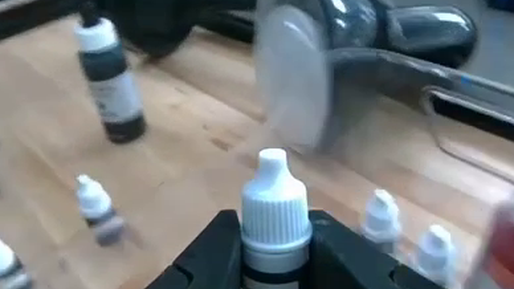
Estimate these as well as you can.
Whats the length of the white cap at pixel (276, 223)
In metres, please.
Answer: 0.02
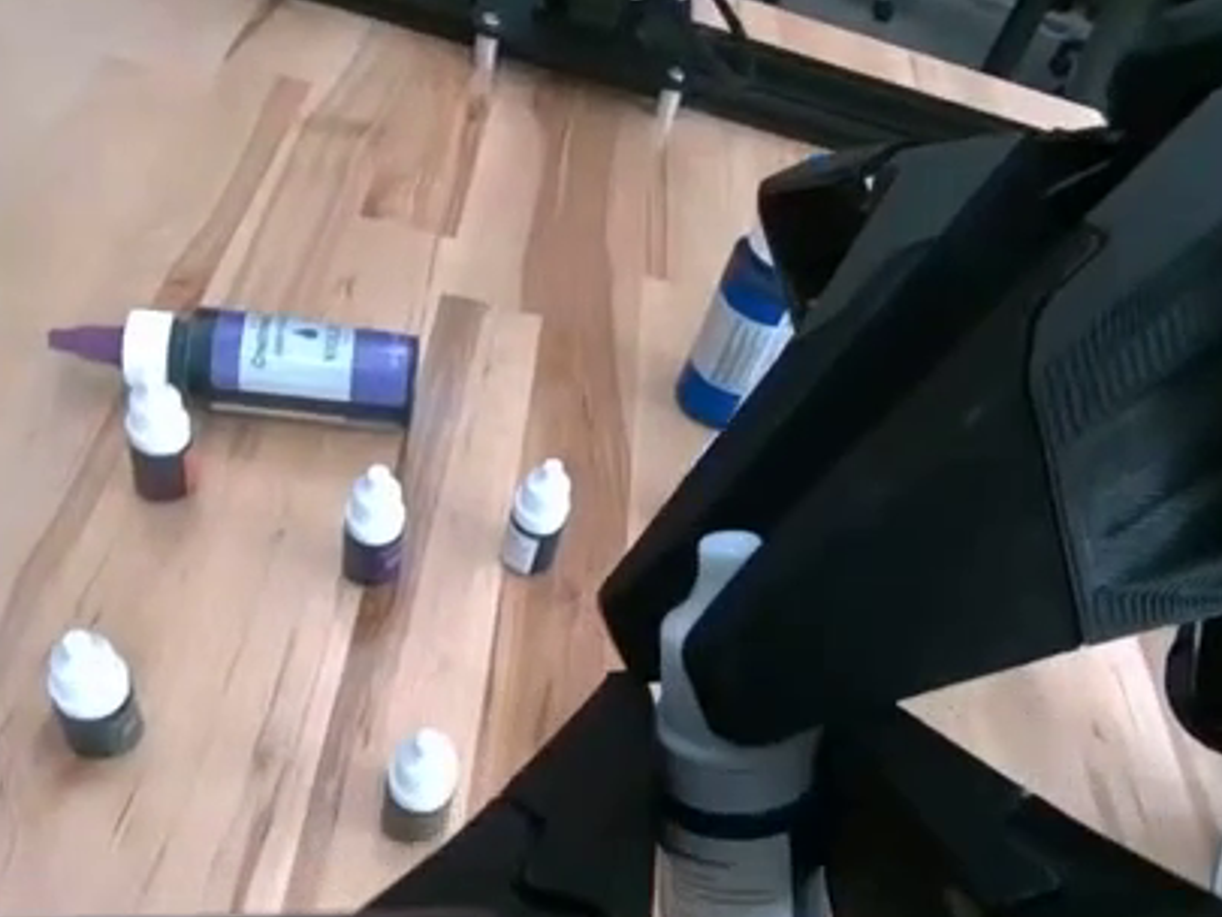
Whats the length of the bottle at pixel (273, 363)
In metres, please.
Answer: 0.12
